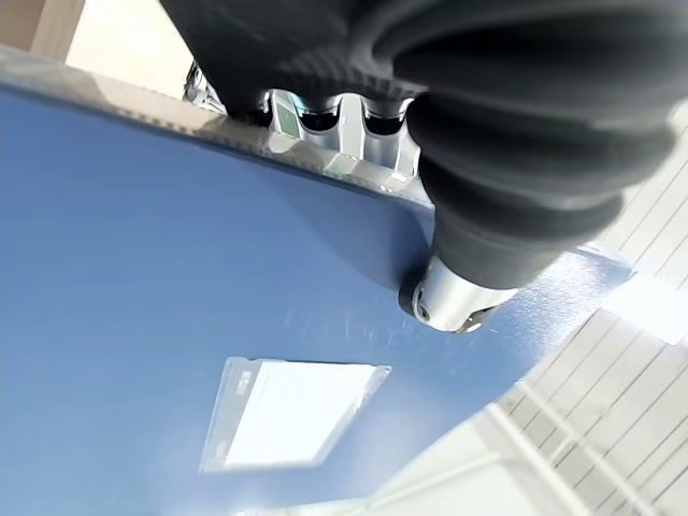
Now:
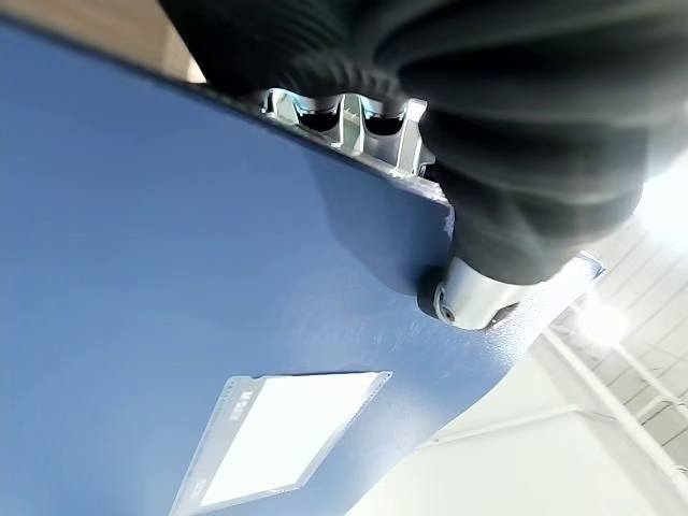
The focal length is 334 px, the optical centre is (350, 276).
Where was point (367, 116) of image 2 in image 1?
on the gripper
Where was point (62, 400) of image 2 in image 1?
out of view
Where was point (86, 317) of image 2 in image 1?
out of view
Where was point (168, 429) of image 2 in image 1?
out of view
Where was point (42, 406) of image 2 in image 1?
out of view
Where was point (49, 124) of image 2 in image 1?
out of view
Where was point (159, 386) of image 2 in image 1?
out of view
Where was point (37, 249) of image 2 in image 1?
out of view
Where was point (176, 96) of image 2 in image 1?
moved
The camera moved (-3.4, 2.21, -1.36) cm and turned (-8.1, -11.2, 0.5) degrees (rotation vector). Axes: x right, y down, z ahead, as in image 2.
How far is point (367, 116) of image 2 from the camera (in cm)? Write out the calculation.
Match in image 1: it moves with the camera, so can't triangulate
Estimated depth ≈ 12.5 cm
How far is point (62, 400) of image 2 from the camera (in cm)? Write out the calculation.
Match in image 1: out of view, so can't triangulate
Estimated depth ≈ 10.7 cm
